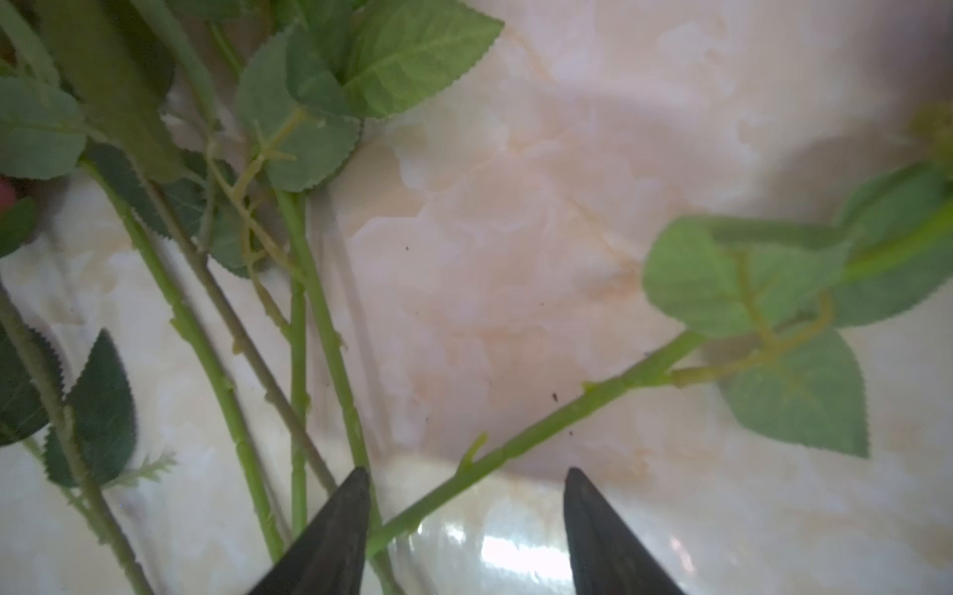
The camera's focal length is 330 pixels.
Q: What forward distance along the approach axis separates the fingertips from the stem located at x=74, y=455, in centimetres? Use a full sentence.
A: Ignoring sideways offset, the stem located at x=74, y=455 is ahead of the fingertips along the approach axis by 3cm.
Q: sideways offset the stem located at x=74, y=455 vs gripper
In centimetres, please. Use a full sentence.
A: The TCP must translate sideways to align with the stem located at x=74, y=455, by 15cm left.
